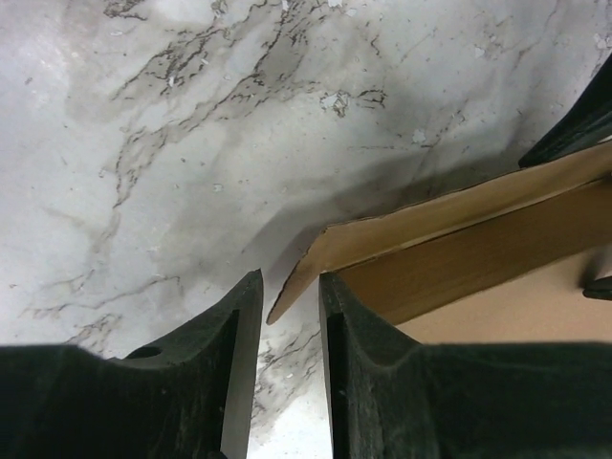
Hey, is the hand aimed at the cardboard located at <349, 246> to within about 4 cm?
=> yes
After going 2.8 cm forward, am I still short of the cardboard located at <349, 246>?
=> no
